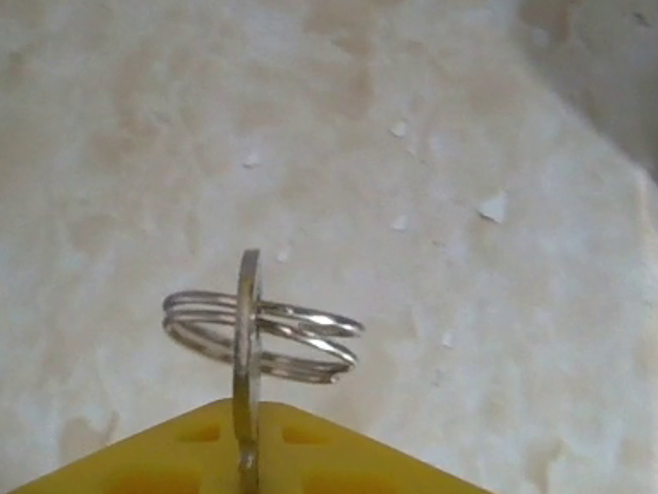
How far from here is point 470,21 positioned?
1.122ft

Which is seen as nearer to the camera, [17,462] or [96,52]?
[17,462]

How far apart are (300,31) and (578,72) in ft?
0.453

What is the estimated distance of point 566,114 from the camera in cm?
32.6

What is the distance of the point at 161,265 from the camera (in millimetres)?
319

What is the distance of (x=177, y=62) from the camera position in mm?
347

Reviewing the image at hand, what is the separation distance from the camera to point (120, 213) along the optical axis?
0.327 m

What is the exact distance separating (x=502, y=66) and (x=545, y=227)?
83 mm

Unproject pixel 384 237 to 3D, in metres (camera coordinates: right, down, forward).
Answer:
(0.025, -0.005, 0.316)

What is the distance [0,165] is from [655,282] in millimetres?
319

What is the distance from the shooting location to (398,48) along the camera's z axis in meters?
0.341

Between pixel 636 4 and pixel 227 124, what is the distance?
211mm

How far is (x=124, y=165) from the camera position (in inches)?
13.13

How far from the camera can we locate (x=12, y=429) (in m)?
0.303

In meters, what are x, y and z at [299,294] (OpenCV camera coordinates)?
(-0.014, 0.021, 0.311)

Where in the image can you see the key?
(249, 342)
